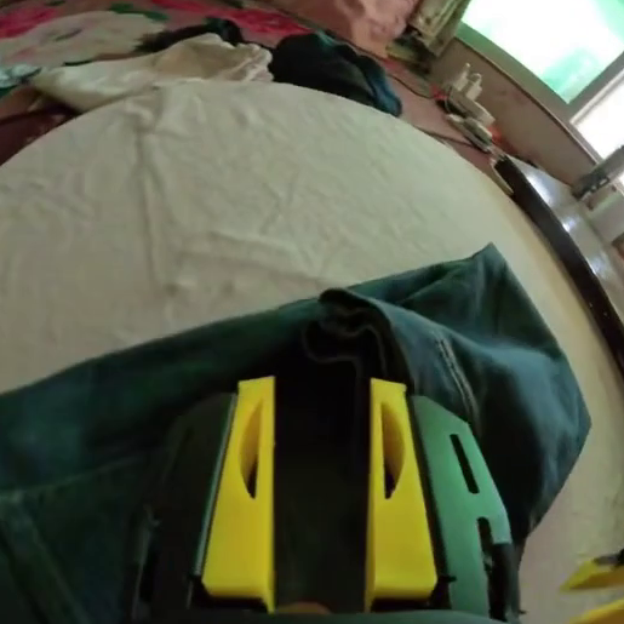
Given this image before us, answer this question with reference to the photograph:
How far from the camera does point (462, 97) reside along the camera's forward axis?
1287mm

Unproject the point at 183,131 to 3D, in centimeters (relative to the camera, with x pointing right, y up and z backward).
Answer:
(-17.3, 25.5, -42.8)

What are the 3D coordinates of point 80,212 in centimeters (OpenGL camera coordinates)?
(-23.3, 11.2, -30.1)

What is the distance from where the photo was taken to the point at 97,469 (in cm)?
17.1

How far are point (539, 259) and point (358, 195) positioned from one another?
504 mm

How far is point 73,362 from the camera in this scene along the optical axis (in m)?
0.23

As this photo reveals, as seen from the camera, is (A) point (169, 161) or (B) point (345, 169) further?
(B) point (345, 169)

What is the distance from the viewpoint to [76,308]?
249 mm

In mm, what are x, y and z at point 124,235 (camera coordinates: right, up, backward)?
(-180, 81, -305)

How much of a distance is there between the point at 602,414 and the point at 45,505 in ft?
2.74

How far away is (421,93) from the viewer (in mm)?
1330

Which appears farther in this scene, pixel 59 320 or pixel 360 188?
pixel 360 188

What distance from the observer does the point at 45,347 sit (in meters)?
0.22

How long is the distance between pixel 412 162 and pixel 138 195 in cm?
50.8

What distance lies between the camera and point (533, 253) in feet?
2.26

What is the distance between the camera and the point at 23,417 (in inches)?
6.44

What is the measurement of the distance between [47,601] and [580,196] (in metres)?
1.81

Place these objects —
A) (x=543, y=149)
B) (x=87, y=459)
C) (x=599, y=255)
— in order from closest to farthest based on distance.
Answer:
1. (x=87, y=459)
2. (x=599, y=255)
3. (x=543, y=149)

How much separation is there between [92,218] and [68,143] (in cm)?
15.9

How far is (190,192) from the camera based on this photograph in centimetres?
36.7

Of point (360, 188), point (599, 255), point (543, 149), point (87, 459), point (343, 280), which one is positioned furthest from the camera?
point (543, 149)

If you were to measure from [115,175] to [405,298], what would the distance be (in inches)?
14.07
